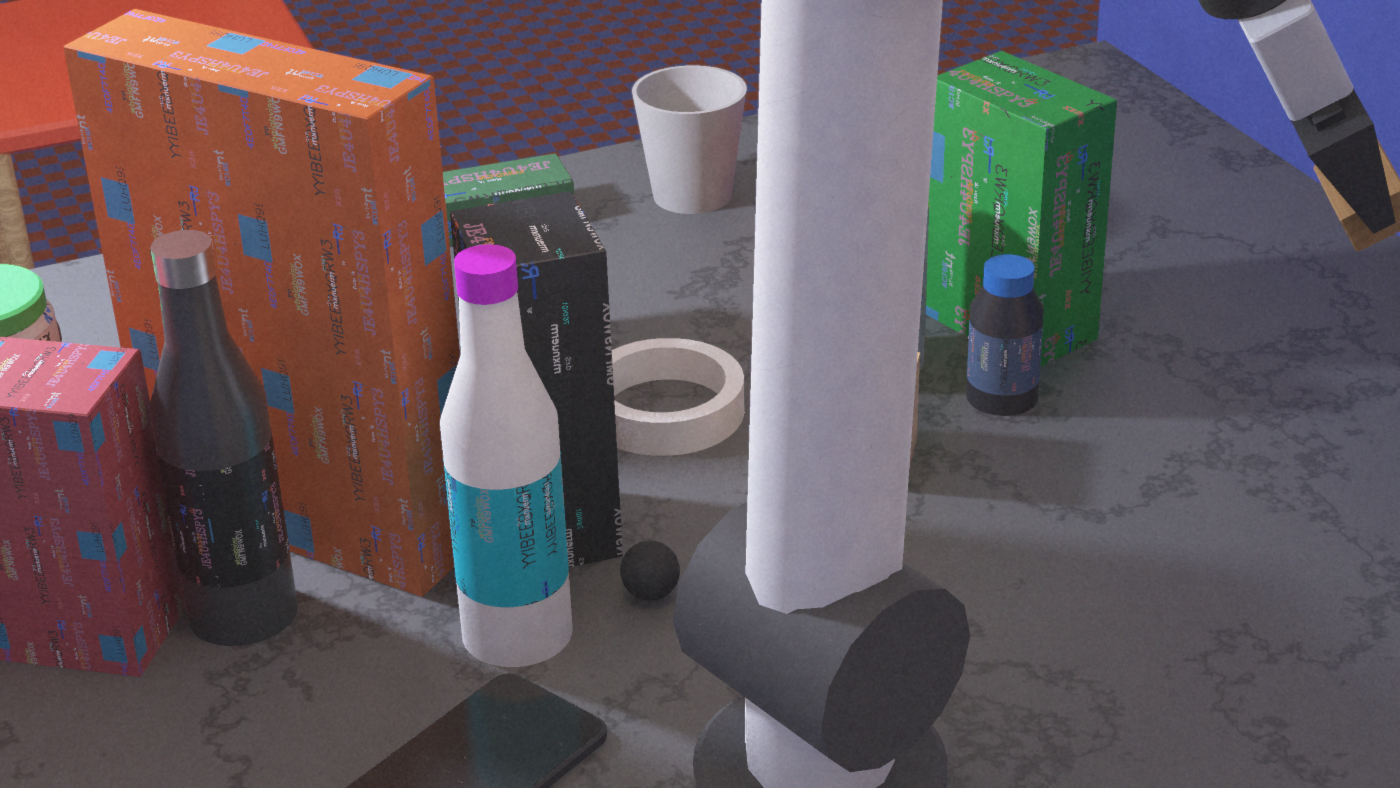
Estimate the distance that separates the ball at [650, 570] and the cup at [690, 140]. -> 0.46m.
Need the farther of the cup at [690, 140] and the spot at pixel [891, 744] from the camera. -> The cup at [690, 140].
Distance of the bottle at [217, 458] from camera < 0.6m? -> No.
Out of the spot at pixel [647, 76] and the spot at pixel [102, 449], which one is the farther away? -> The spot at pixel [647, 76].
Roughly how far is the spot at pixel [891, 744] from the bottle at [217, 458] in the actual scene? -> 0.38m.
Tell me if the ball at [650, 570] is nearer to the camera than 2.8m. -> Yes.
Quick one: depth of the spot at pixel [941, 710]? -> 1.04m.
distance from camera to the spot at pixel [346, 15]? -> 4.13m.
